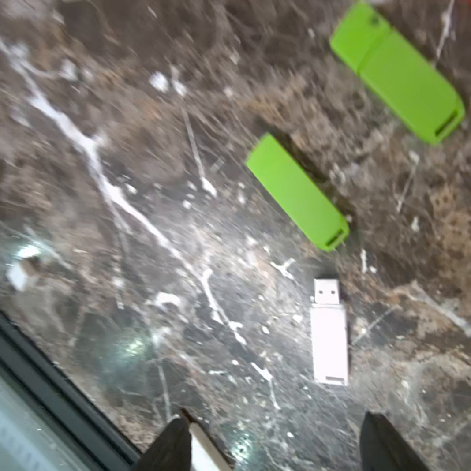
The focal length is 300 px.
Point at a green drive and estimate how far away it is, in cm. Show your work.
Position in the image: (297, 192)
Opposite edges: (255, 145), (339, 244)
Span in pixels = √((339 - 255)² + (244 - 145)²) = 130 px
Physical span ≈ 5.9 cm
Depth = focal length × physical span / span in pixels = 300 × 5.9 / 130 = 13.6 cm
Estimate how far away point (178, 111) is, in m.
0.157
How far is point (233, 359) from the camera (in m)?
0.182
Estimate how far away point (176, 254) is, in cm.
17.8
